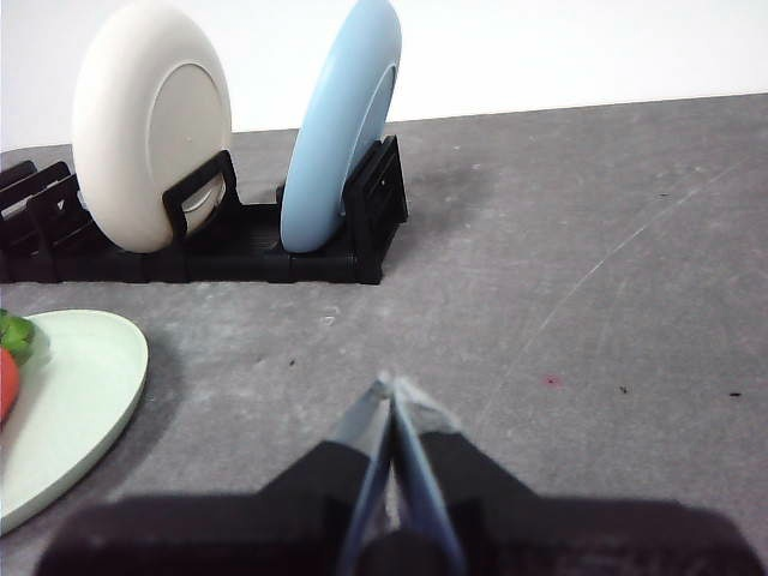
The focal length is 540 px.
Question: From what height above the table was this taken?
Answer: 22.4 centimeters

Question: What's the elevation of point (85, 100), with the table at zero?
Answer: 16.4 centimeters

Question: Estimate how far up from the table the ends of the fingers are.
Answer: 13.1 centimeters

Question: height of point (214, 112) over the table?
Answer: 11.3 centimeters

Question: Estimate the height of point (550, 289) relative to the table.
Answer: 0.0 centimeters

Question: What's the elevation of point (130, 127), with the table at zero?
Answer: 13.9 centimeters

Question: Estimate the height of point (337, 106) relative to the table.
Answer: 14.1 centimeters

